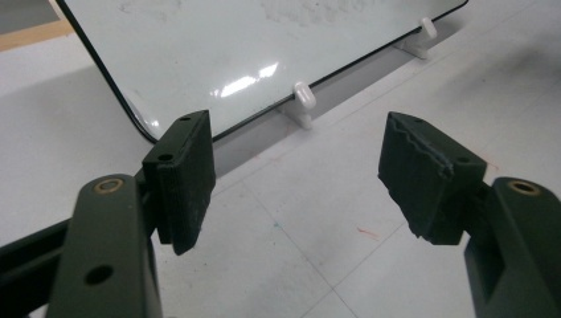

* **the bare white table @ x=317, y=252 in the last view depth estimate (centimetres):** 16.9
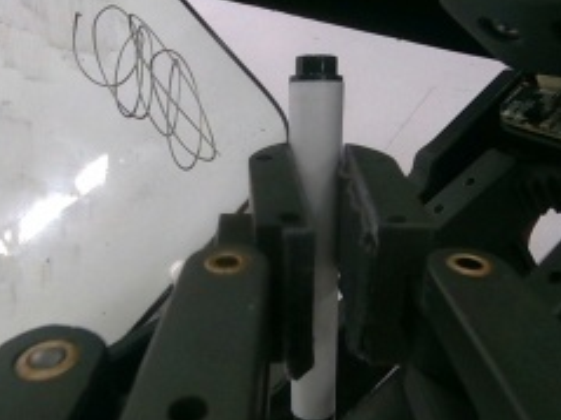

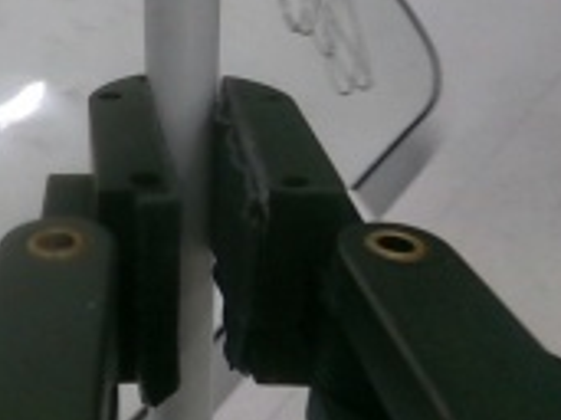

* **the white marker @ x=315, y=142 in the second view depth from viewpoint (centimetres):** 10.7
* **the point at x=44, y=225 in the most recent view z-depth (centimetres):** 7.9
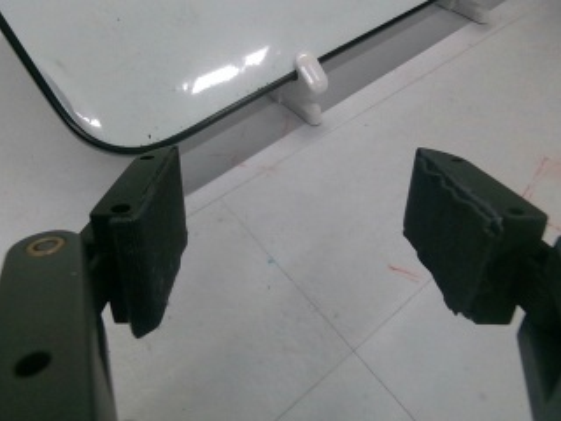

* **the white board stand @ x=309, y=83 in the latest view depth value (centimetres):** 19.0
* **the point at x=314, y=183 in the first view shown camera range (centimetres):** 20.0
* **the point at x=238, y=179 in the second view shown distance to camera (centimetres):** 25.1
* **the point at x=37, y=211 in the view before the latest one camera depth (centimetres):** 20.9
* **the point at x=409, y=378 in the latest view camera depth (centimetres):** 13.9
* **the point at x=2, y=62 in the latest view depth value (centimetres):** 24.3
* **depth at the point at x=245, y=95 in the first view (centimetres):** 19.9
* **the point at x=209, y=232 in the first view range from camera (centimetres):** 17.6
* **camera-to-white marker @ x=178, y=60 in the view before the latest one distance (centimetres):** 10.5
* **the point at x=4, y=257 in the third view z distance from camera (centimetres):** 7.3
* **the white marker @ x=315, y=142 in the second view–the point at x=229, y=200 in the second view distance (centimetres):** 14.1
